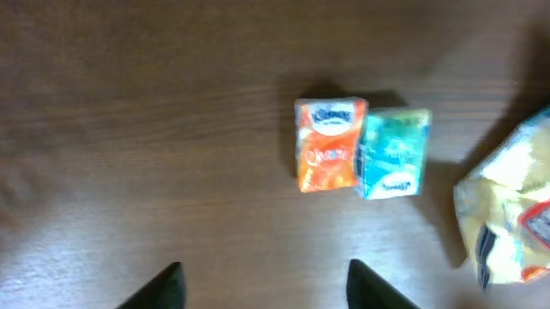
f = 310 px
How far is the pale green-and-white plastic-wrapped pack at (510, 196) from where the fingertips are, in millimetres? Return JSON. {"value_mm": 302}
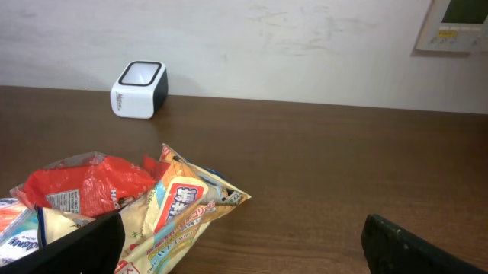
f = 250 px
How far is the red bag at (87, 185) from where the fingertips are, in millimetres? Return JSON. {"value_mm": 234}
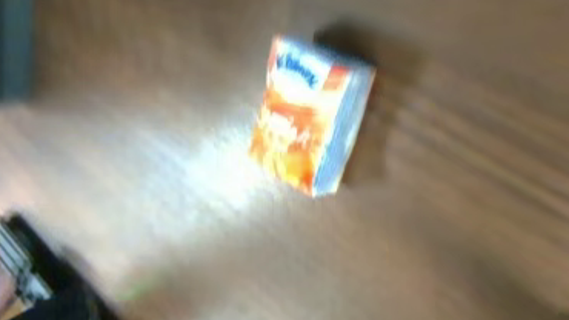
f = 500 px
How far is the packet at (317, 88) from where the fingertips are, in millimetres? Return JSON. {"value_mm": 160}
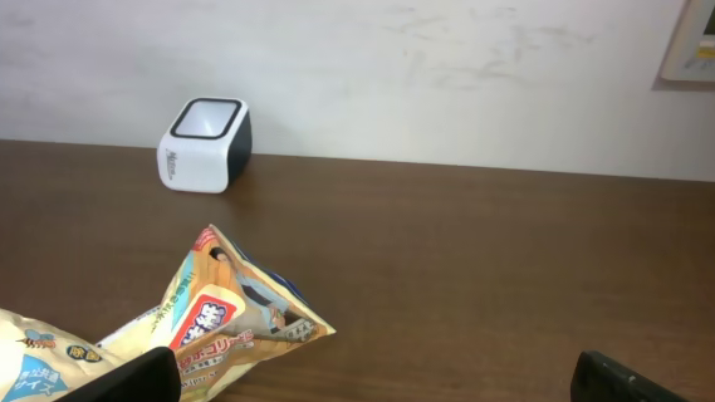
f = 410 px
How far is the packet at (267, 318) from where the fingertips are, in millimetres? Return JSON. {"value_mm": 162}
